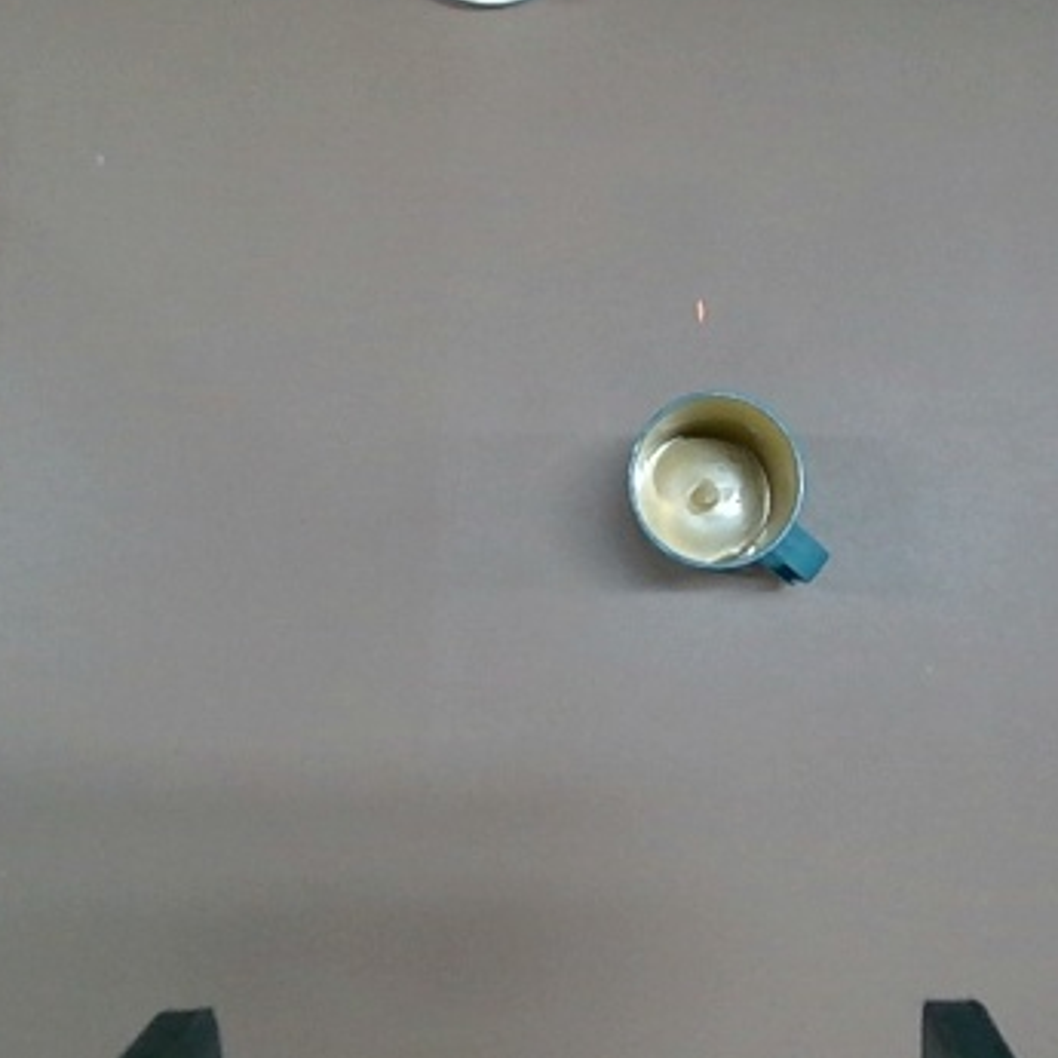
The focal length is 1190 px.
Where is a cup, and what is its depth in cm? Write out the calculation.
Position in the image: (716, 467)
Endpoints: (728, 394), (728, 568)
Span in pixels = 568 - 394 = 174 px
Actual span: about 9.3 cm
Depth = focal length * actual span / span in pixels = 1190 * 9.3 / 174 = 63.6 cm
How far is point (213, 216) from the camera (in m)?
0.650
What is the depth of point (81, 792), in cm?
64.3
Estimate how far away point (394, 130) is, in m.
0.651
